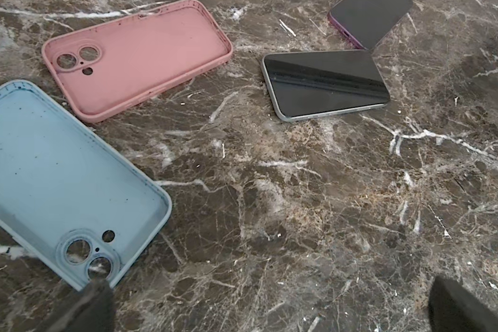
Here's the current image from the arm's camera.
[INFO] gripper translation to the pink case at 155,49: 103 mm to the left, 11 mm up and 226 mm forward
[INFO] forward gap from the jaw tips along the tool axis to the blue case at 73,200: 112 mm
[INFO] the blue case at 73,200 lateral side vs the fingertips: Left
